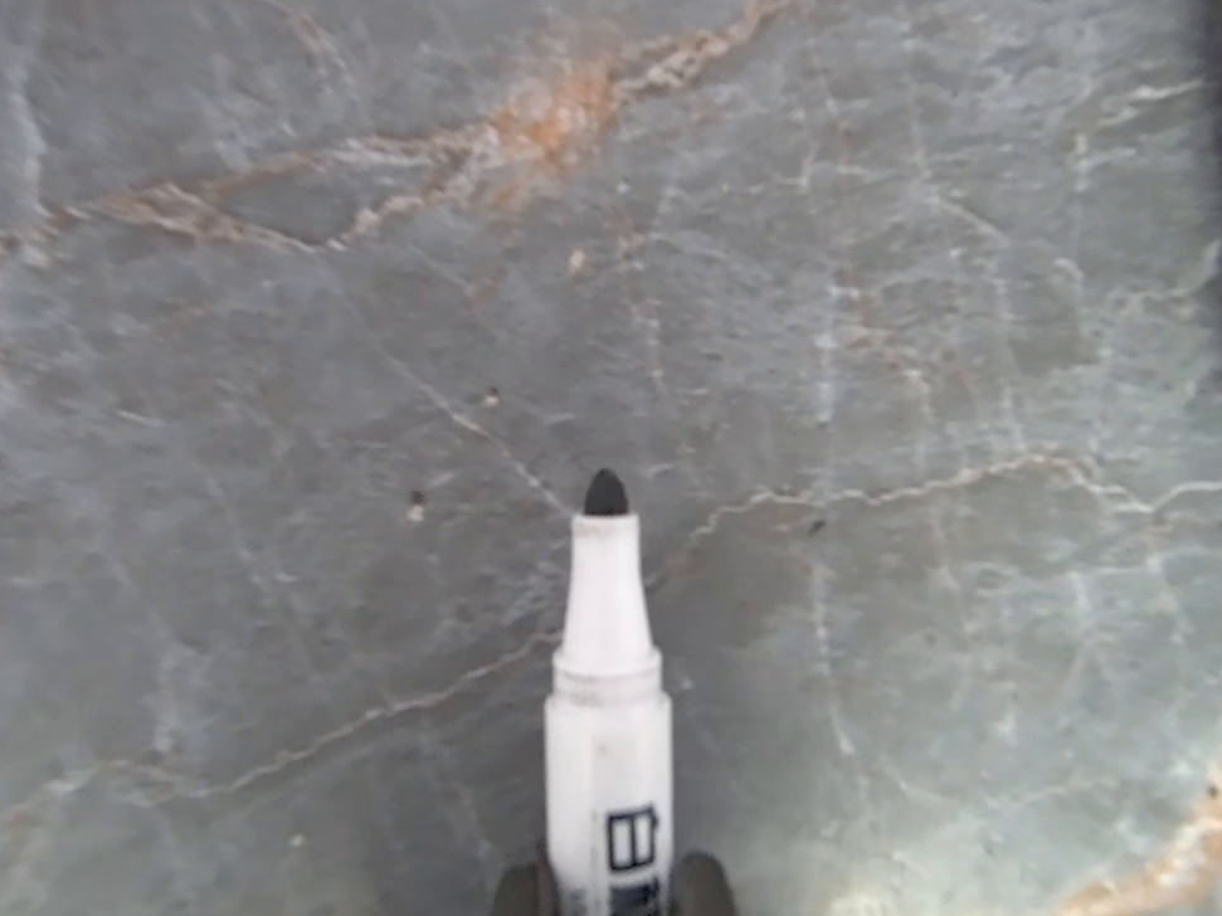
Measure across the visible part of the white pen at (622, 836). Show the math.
True size ≈ 1.3 cm
Edge pixels: (548, 838), (671, 835)
Size in pixels = √((671 - 548)² + (838 - 835)²) = 123 px
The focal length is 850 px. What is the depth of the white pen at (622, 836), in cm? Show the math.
Distance = focal length × true size / size in pixels = 850 × 1.3 / 123 = 9.0 cm
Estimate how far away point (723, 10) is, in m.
0.10
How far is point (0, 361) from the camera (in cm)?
10.1
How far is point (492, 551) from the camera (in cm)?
10.2
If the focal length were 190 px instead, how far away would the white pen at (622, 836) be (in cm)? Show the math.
Distance = focal length × true size / size in pixels = 190 × 1.3 / 123 = 2.0 cm
